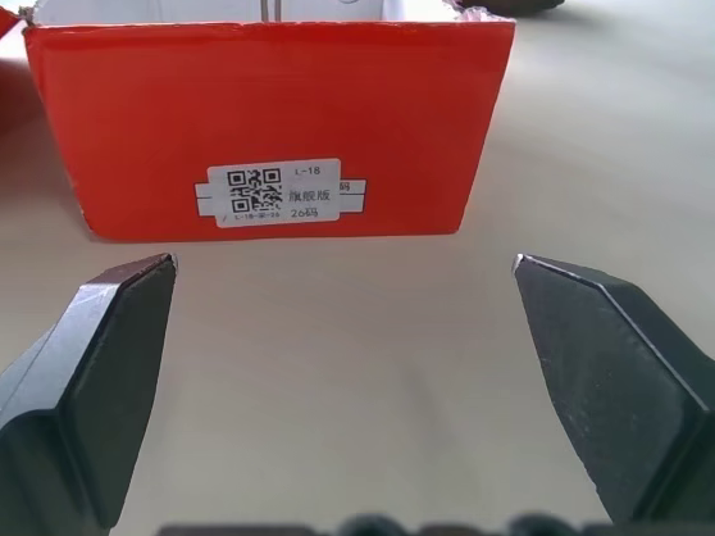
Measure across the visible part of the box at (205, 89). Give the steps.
Real span ≈ 13.3 cm
Opposite edges: (40, 89), (497, 89)
Apparent span = 497 − 40 = 457 px
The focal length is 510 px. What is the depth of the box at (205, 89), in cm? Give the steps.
Distance from the camera = focal length × real span / apparent span = 510 × 13.3 / 457 = 14.8 cm
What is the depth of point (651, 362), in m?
0.065
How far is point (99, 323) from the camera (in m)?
0.070
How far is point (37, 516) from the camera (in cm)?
6.0
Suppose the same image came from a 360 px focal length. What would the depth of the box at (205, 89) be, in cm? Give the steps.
Distance from the camera = focal length × real span / apparent span = 360 × 13.3 / 457 = 10.5 cm
